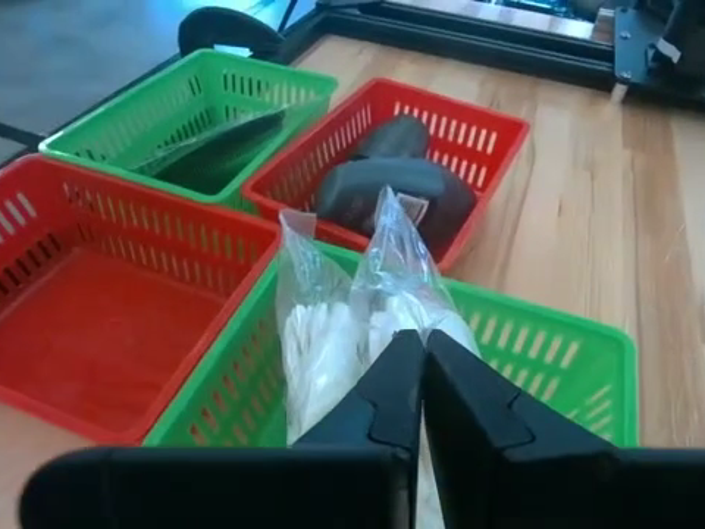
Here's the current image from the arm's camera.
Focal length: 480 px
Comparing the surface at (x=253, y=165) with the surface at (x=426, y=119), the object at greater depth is the surface at (x=426, y=119).
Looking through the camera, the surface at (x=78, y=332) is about 24.7 centimetres away.
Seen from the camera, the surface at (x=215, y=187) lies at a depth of 28.8 centimetres.
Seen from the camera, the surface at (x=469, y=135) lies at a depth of 31.5 centimetres.
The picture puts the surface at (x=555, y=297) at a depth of 27.1 centimetres.
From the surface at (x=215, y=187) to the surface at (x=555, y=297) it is 21.1 centimetres.
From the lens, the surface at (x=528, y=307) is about 19.2 centimetres away.
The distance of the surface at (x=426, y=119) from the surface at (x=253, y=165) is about 13.4 centimetres.
